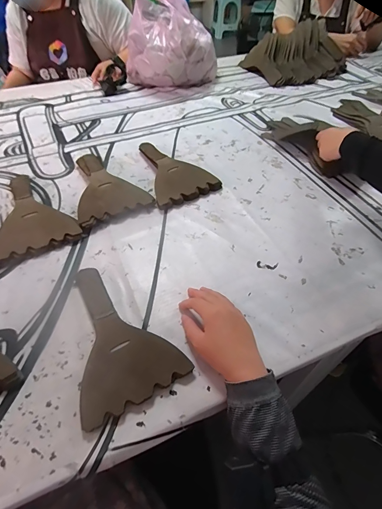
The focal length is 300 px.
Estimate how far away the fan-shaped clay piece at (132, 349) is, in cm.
45.0
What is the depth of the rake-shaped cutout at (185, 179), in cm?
71.2
